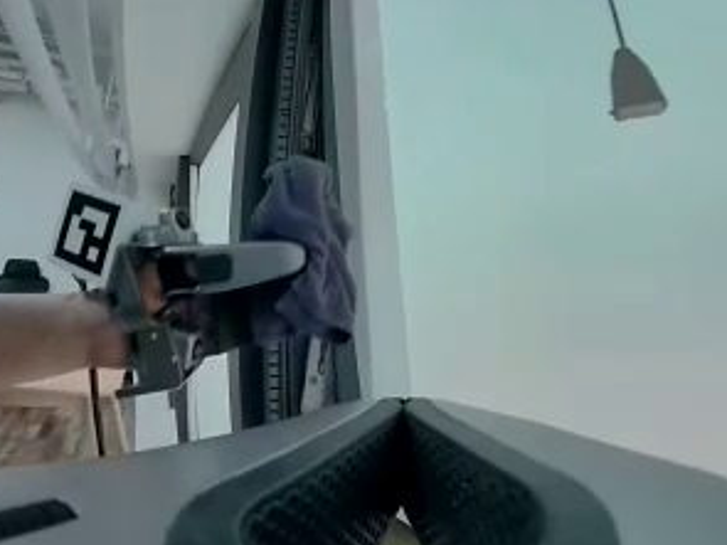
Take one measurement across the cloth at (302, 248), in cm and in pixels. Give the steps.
True span ≈ 12.8 cm
Edges: (300, 158), (305, 333)
Span in pixels = sqrt((305 - 300)^2 + (333 - 158)^2) = 175 px
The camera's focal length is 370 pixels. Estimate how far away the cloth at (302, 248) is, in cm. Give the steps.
Depth = focal length * true span / span in pixels = 370 * 12.8 / 175 = 27.1 cm
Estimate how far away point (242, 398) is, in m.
0.421
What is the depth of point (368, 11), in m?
0.473
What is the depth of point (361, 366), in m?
0.453
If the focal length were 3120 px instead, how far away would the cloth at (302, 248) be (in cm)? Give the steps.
Depth = focal length * true span / span in pixels = 3120 * 12.8 / 175 = 228.2 cm
